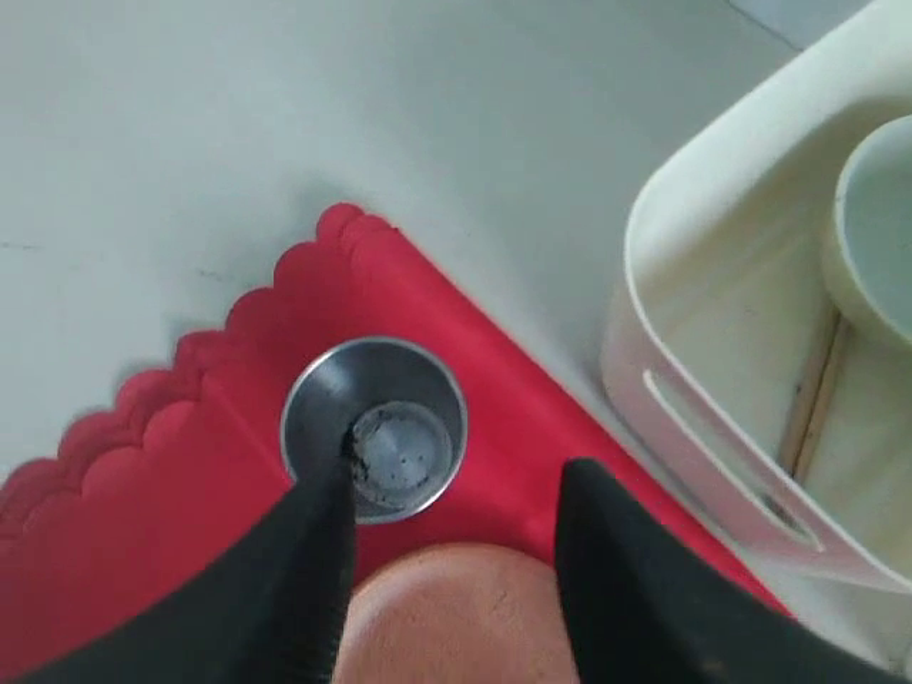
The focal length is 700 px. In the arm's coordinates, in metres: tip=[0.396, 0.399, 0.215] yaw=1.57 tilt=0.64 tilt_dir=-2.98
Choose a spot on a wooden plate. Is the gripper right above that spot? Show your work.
Wooden plate: at (460, 612)
Spot straight below the gripper: (499, 511)
Gap right in the picture ≈ -0.018 m
Gap up in the picture ≈ -0.044 m
Picture right, in the arm's axes = (cos(yaw), sin(yaw)) = (cos(1.57), sin(1.57)) = (0.001, 1.000)
Picture up, in the arm's axes = (-sin(yaw), cos(yaw)) = (-1.000, 0.001)
Move = gap right × picture right + gap up × picture up = -0.018 × (0.001, 1.000) + (-0.044) × (-1.000, 0.001) = (0.044, -0.018) m
New position = tip + move = (0.396, 0.399) + (0.044, -0.018) = (0.440, 0.381) m
Distance to move = √(0.044² + (-0.018)²) = 0.048 m
Lined up (within 0.02 m)? 0.048 ≥ 0.02, so no
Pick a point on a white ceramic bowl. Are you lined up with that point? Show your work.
White ceramic bowl: at (869, 235)
Spot straight below the gripper: (499, 511)
Gap right in the picture ≈ 0.192 m
Gap up in the picture ≈ 0.143 m
Picture right, in the arm's axes = (cos(yaw), sin(yaw)) = (cos(1.57), sin(1.57)) = (0.001, 1.000)
Picture up, in the arm's axes = (-sin(yaw), cos(yaw)) = (-1.000, 0.001)
Move = gap right × picture right + gap up × picture up = 0.192 × (0.001, 1.000) + 0.143 × (-1.000, 0.001) = (-0.143, 0.192) m
New position = tip + move = (0.396, 0.399) + (-0.143, 0.192) = (0.253, 0.591) m
Distance to move = √((-0.143)² + 0.192²) = 0.239 m
Lined up (within 0.02 m)? 0.239 ≥ 0.02, so no
